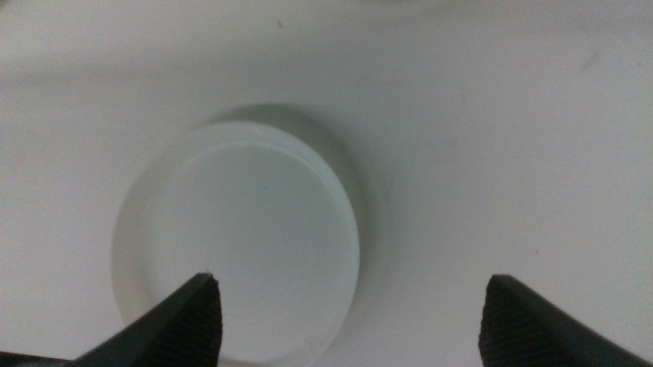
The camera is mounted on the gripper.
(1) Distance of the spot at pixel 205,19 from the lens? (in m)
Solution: 0.353 m
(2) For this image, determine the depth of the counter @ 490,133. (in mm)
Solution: 293 mm
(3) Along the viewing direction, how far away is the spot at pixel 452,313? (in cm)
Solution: 29.0 cm
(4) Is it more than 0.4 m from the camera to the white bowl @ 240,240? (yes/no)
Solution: No
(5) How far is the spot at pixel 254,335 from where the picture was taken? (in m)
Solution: 0.319 m
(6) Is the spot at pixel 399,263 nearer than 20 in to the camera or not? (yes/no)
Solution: Yes
